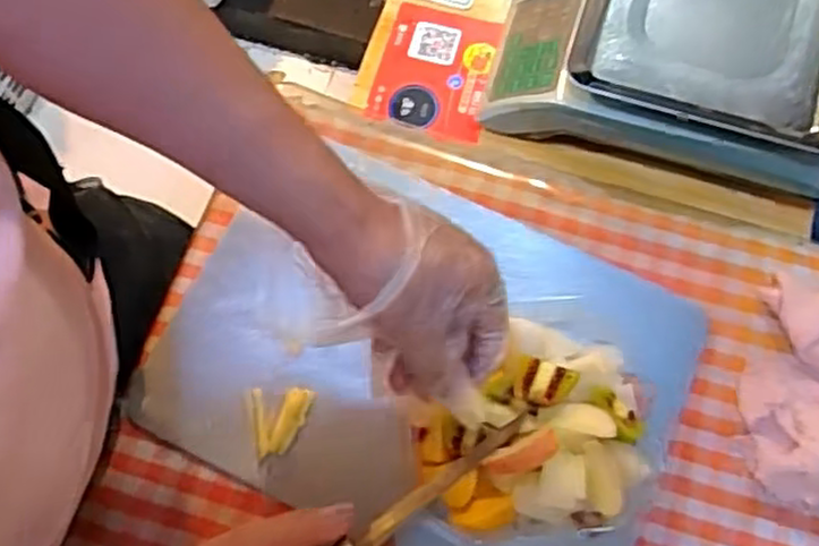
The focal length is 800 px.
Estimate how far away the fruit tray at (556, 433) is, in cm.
50.9
